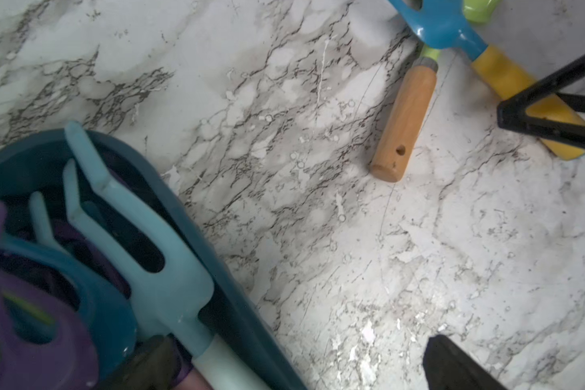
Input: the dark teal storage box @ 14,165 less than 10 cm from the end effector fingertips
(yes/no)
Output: No.
